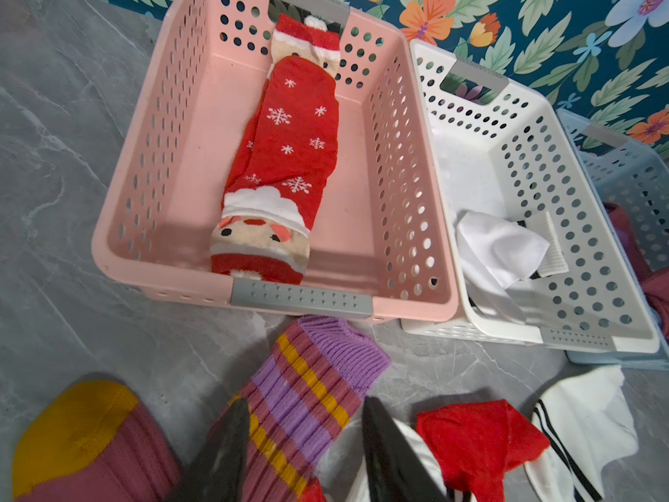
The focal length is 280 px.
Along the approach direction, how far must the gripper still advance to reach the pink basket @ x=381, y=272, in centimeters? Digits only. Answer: 16.6
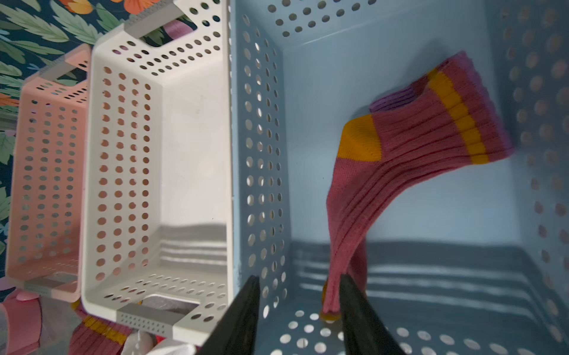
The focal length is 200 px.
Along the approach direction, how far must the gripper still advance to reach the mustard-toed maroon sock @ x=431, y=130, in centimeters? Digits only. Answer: 9.5
